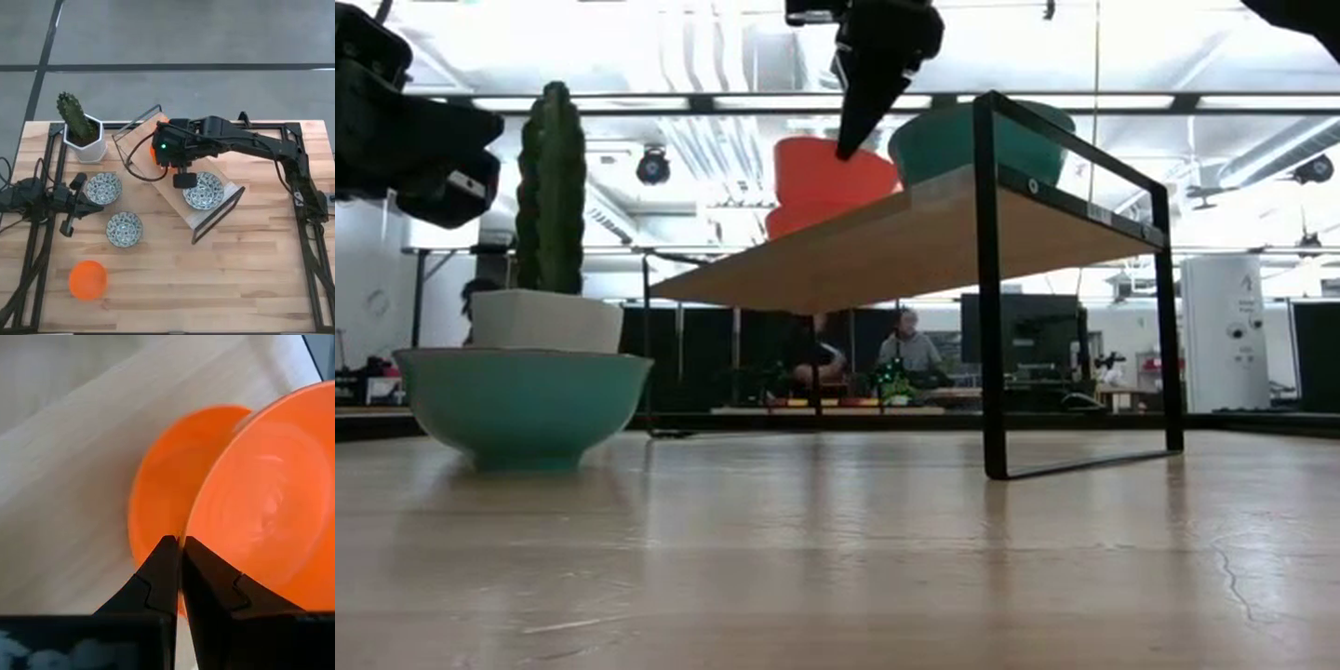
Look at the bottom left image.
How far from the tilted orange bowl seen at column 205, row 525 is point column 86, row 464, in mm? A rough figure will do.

about 81 mm

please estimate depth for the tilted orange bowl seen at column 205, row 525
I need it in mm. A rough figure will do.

about 145 mm

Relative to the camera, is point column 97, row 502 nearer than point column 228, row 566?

no

